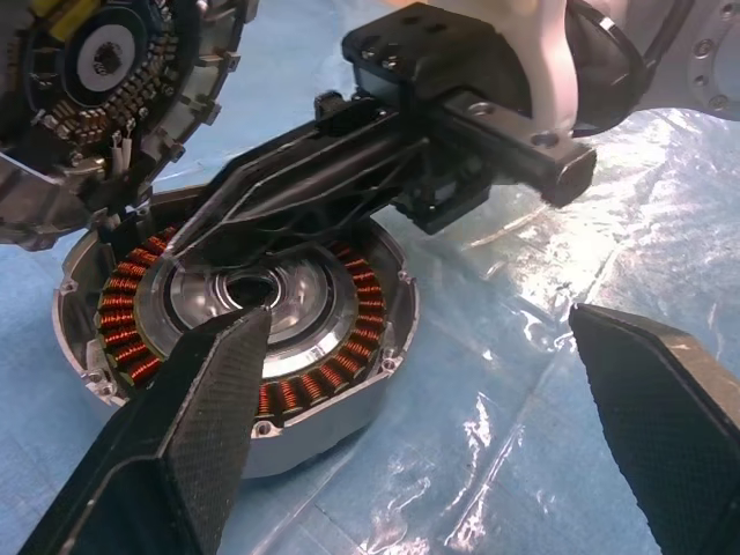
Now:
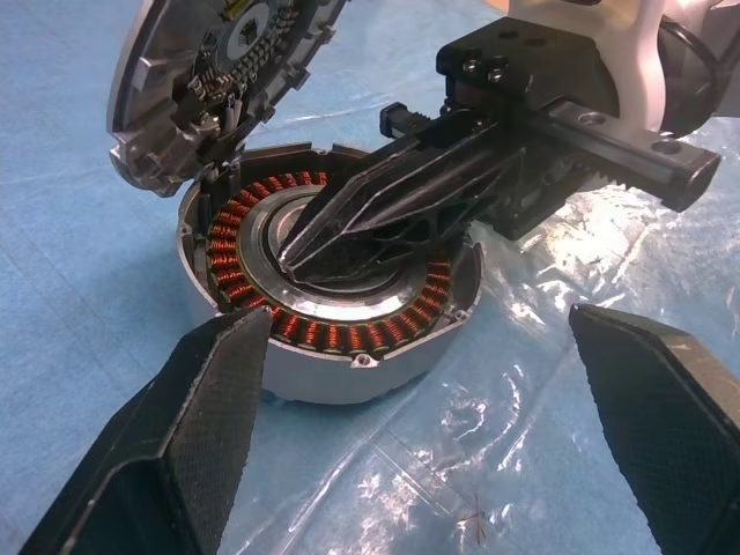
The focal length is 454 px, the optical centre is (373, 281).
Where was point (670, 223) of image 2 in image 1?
[643, 239]
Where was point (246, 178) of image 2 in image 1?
[158, 222]
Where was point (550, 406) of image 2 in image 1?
[511, 459]
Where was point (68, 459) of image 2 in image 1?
out of view
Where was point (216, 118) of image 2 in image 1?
[101, 160]
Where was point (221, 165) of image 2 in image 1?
[124, 211]
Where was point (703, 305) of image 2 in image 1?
[683, 327]
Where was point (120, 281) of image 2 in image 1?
[16, 345]
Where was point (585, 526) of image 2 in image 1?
out of view
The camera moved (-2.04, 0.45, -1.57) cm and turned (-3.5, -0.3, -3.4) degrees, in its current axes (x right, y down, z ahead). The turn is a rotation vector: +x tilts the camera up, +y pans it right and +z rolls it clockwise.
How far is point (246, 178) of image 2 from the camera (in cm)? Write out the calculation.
Same point in image 1: (158, 222)
Lens distortion: small
With the camera's turn undone = (158, 222) rotated by (3.5, 0.3, 3.4) degrees = (163, 181)
Parallax in x = 163 - 246 = -83 px
Pixels from centre = 163 - 373 = -210 px
Depth = (focal length * move right - pixels from centre * move ahead) / parallax = (454 * (-2.04) - (-210) * (-1.57)) / (-83) = (-926.16 - 329.7) / (-83) = -1255.86 / (-83) = 15.1 cm
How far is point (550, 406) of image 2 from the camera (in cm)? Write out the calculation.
Same point in image 1: (511, 459)
Lens distortion: small
With the camera's turn undone = (511, 459) rotated by (3.5, 0.3, 3.4) degrees = (501, 436)
Parallax in x = 501 - 550 = -49 px
Pixels from centre = 501 - 373 = 128 px
Depth = (focal length * move right - pixels from centre * move ahead) / parallax = (454 * (-2.04) - 128 * (-1.57)) / (-49) = (-926.16 - (-200.96)) / (-49) = -725.2 / (-49) = 14.8 cm
